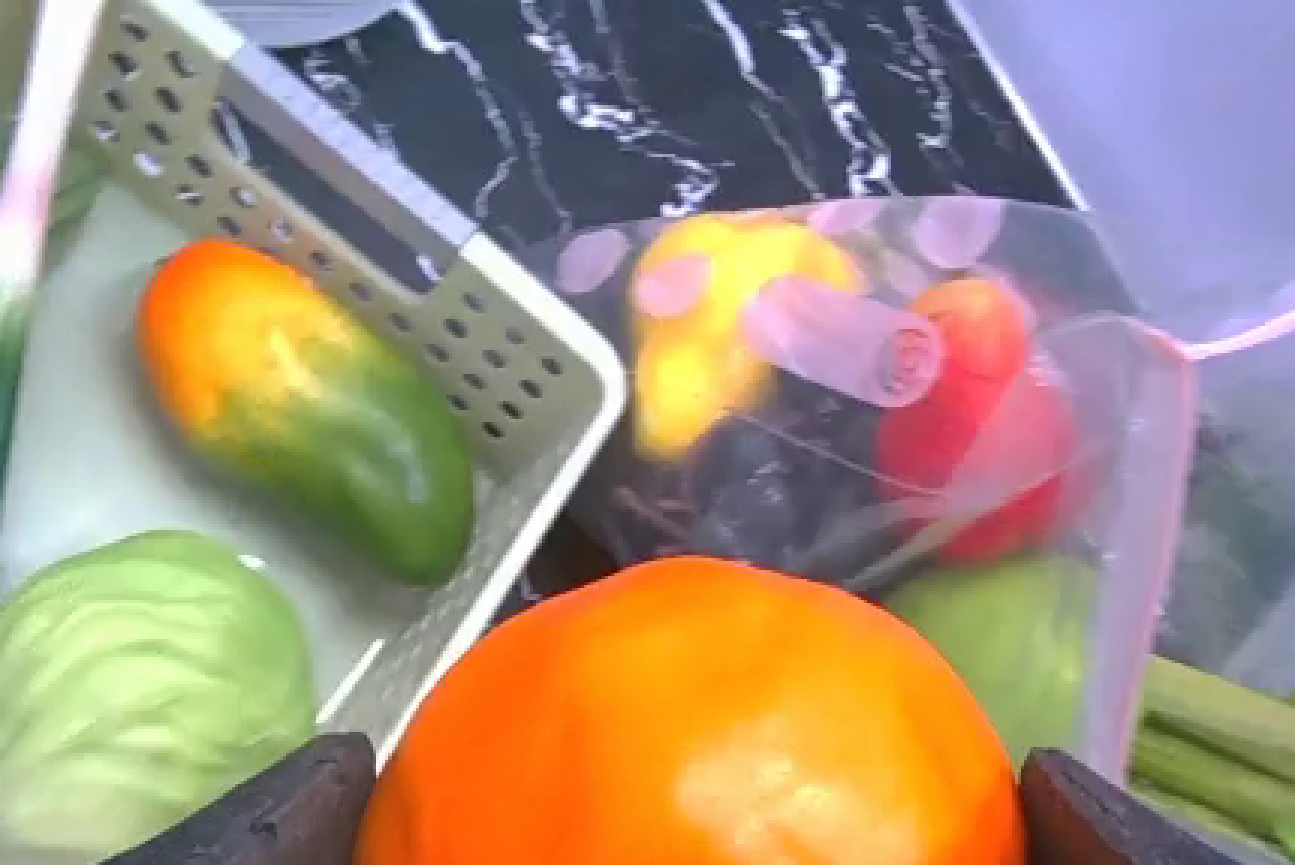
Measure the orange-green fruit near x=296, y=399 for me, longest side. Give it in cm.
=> 8.8
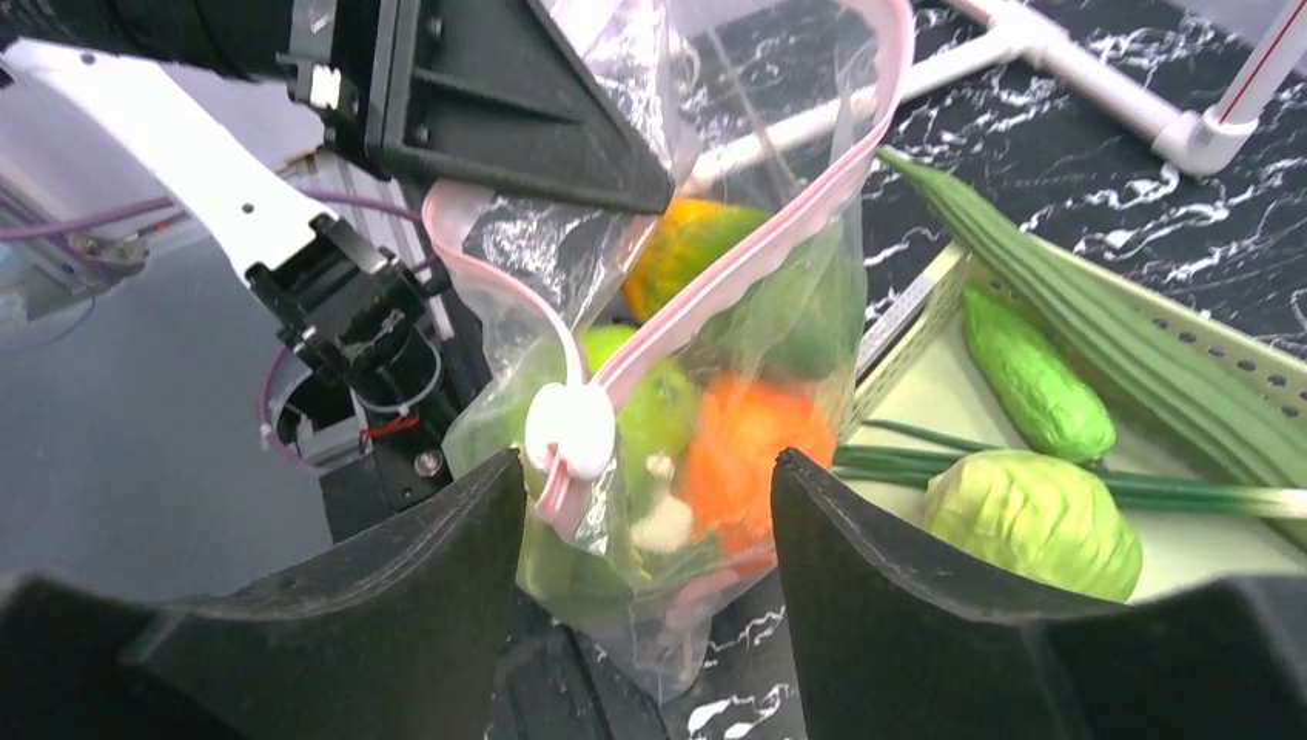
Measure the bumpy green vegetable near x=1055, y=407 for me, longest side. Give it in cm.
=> 12.7
